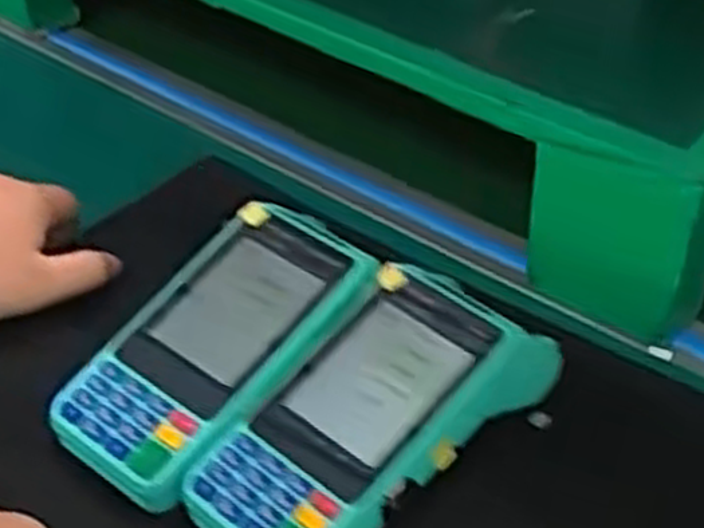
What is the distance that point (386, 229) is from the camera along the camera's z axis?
2.075 ft

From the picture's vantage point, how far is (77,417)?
1.552 feet

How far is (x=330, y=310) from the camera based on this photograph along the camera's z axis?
0.48m

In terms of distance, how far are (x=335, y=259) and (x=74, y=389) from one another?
129 millimetres

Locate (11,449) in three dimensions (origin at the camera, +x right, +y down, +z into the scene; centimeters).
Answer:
(-15.1, 8.3, 48.4)

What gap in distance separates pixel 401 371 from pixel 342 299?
0.05 m

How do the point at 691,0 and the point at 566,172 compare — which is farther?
the point at 691,0

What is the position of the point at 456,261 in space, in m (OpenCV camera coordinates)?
(0.059, -0.001, 0.601)

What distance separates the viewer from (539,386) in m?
0.49

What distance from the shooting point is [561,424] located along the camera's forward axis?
495mm

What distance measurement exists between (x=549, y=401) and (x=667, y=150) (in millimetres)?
132

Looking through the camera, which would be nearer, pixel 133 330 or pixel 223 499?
pixel 223 499

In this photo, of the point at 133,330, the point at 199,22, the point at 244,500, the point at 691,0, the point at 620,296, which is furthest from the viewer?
the point at 199,22

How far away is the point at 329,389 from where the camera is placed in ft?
1.50

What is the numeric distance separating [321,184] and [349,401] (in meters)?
0.23

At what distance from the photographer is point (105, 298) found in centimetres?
58.6

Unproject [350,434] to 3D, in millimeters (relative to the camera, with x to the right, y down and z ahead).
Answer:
(-1, 71, 439)

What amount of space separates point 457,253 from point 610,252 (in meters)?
0.11

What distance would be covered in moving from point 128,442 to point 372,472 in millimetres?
108

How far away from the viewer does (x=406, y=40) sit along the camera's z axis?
1.892ft

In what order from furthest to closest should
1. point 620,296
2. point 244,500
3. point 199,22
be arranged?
point 199,22, point 620,296, point 244,500

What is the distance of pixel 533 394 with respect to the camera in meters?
0.49

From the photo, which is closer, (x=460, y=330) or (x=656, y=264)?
(x=460, y=330)
